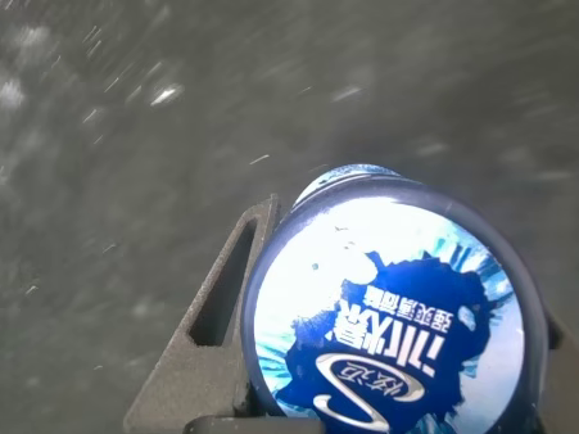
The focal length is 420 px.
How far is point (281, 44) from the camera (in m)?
0.147
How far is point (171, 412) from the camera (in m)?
0.067
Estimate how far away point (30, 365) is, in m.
0.177
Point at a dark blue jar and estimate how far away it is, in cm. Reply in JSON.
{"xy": [396, 335], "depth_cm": 6.4}
